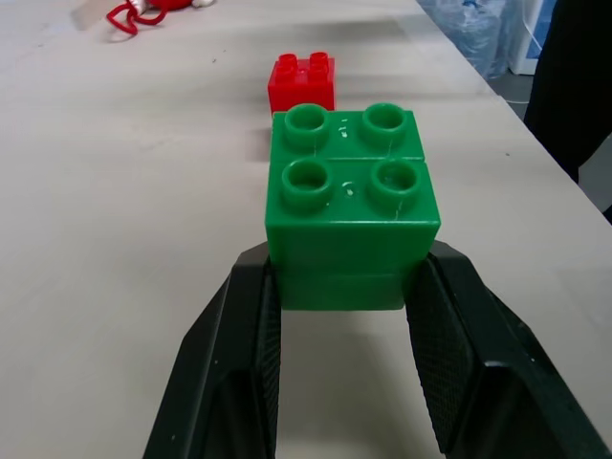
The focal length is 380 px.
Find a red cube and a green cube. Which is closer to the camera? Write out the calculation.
Red cube: pixel (301, 82), depth: about 17.8 cm
Green cube: pixel (348, 206), depth: about 7.4 cm
Comparison: 7.4 < 17.8
Closer: green cube
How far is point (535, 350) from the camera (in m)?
0.06
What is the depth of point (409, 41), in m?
0.30
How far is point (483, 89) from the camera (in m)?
0.23
